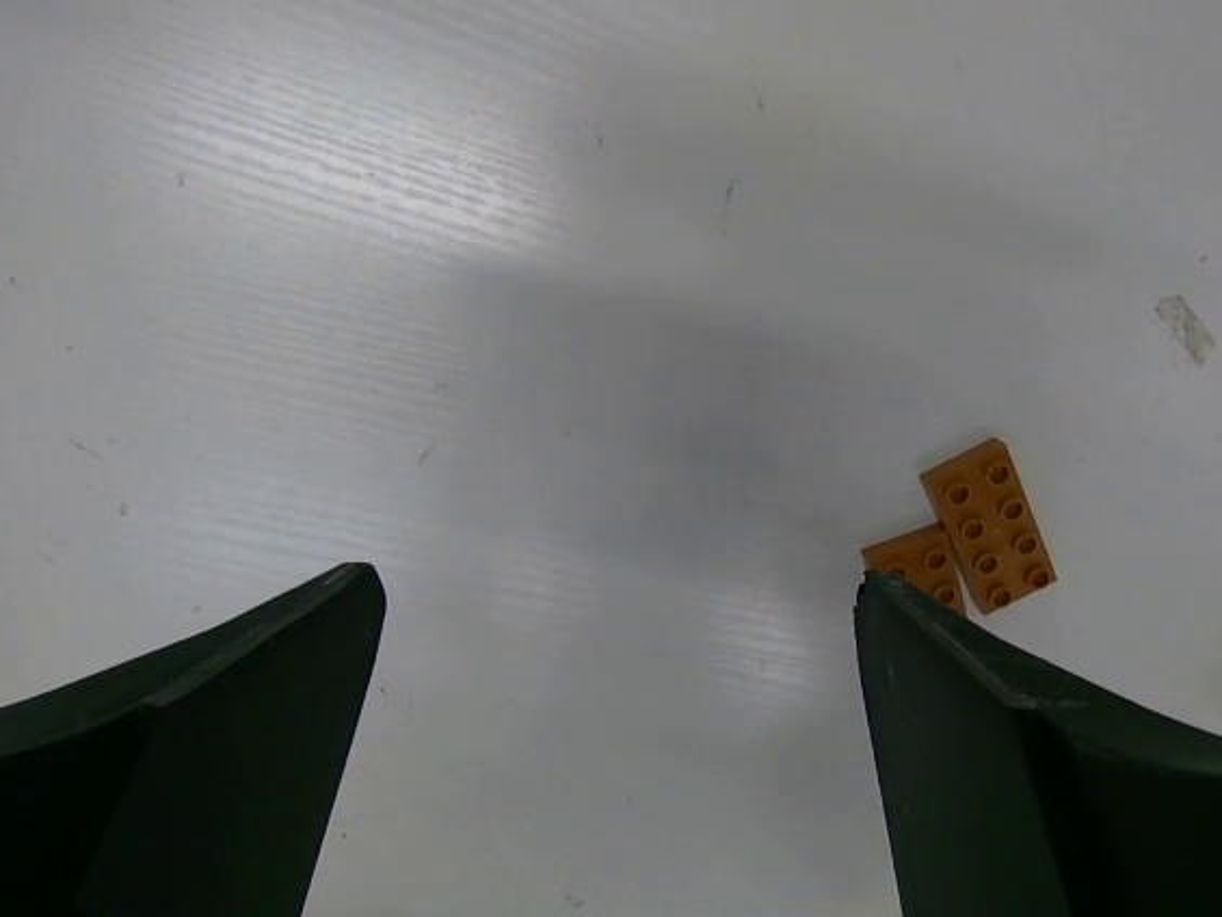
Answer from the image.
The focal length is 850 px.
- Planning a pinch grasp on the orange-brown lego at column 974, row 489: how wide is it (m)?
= 0.030
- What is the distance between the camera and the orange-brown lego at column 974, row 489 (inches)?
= 12.2
